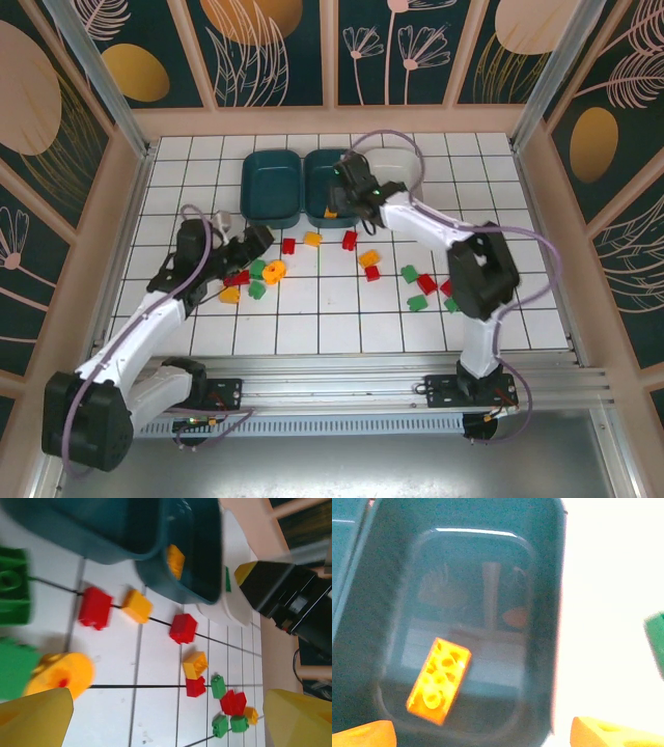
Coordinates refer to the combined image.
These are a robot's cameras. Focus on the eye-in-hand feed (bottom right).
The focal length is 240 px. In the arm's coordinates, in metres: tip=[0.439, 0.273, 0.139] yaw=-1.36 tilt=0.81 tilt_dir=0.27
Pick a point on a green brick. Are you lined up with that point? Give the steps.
Green brick: pixel (660, 644)
Where the gripper would land if lowered straight down: (489, 730)
Error right in the image ≈ 0.150 m
Error up in the image ≈ 0.067 m
Image right, in the arm's axes = (cos(yaw), sin(yaw)) = (cos(-1.36), sin(-1.36)) = (0.209, -0.978)
Image up, in the arm's axes = (-sin(yaw), cos(yaw)) = (0.978, 0.209)
Move = error right × image right + error up × image up = 0.150 × (0.209, -0.978) + 0.067 × (0.978, 0.209) = (0.097, -0.133) m
New position = tip + move = (0.439, 0.273) + (0.097, -0.133) = (0.536, 0.140) m
Distance to move = √(0.097² + (-0.133)²) = 0.165 m
Lined up (within 0.02 m)? 0.165 ≥ 0.02, so no
